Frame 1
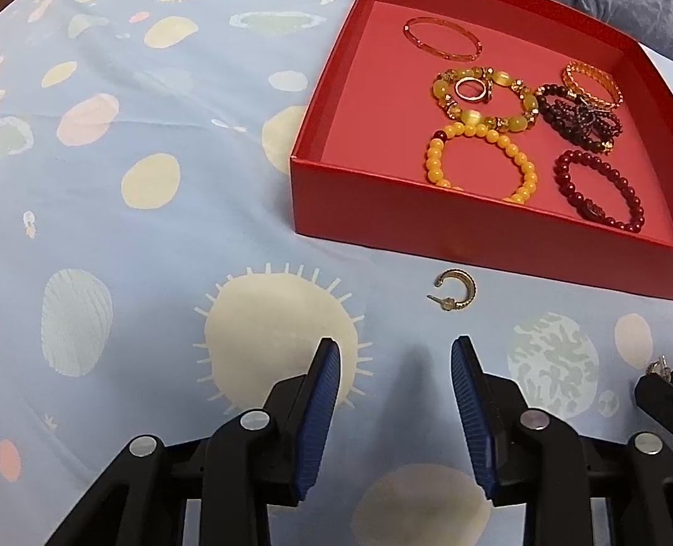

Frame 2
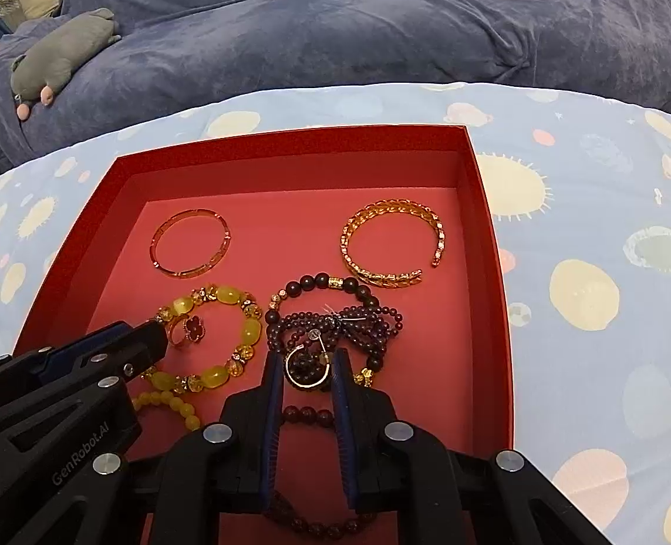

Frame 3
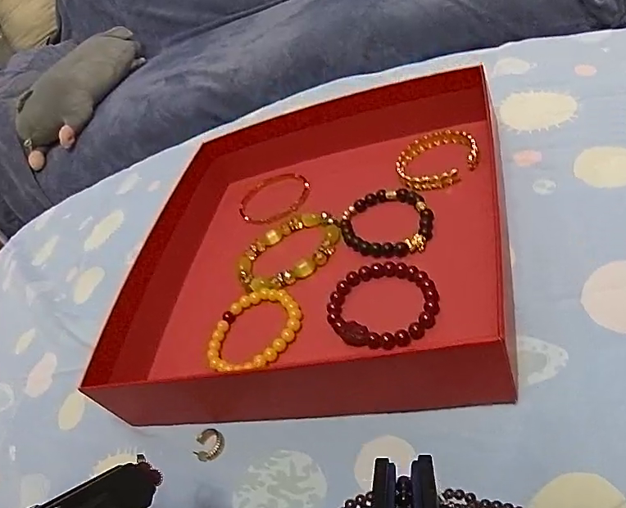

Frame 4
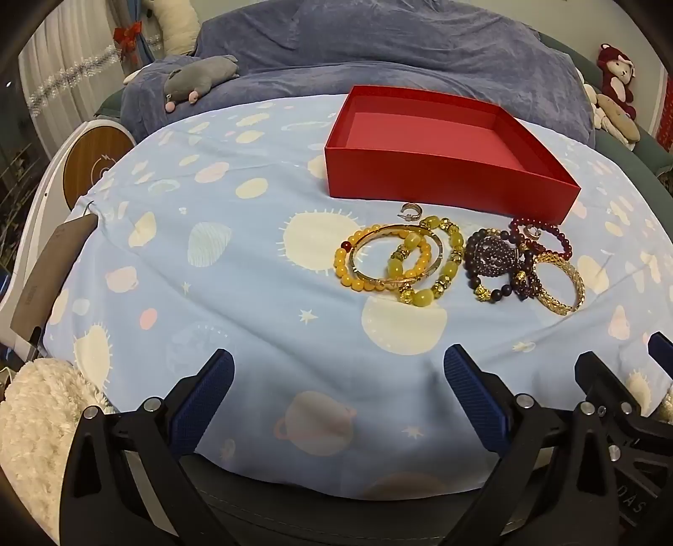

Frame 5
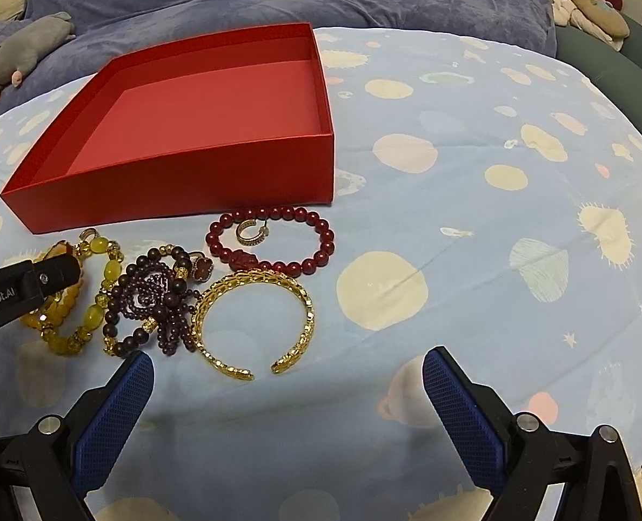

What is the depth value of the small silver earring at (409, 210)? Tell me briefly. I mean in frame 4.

Roughly 20.7 cm.

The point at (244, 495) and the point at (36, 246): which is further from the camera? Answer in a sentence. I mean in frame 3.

The point at (36, 246) is the farther one.

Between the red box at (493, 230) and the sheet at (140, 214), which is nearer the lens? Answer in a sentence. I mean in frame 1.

The red box is the nearer one.

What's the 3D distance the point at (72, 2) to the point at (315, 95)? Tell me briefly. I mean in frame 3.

About 149.7 cm apart.

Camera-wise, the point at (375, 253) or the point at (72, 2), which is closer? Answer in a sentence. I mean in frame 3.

I'd say the point at (375, 253).

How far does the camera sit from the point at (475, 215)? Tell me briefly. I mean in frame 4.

About 19.9 cm from the camera.

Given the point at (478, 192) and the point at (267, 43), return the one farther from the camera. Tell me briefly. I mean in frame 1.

The point at (267, 43).

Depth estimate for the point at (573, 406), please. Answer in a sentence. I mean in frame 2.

It's roughly 13.8 cm from the lens.

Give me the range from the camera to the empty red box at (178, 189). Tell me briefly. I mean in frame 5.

About 17.9 cm.

